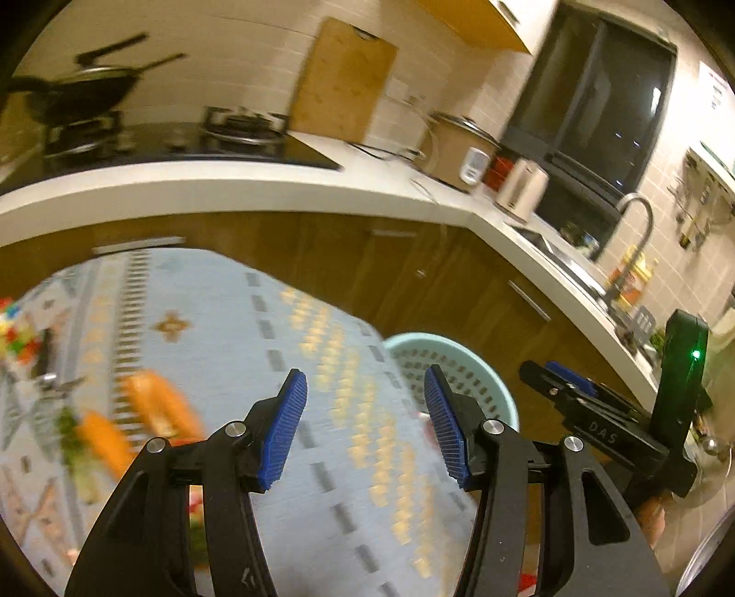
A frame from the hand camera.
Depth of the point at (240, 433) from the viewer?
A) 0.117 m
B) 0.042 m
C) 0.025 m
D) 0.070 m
D
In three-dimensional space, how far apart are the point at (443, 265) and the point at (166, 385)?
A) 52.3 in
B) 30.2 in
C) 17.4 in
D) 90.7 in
B
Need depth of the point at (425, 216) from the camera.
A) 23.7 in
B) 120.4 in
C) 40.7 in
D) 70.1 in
A
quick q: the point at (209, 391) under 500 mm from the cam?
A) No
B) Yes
B
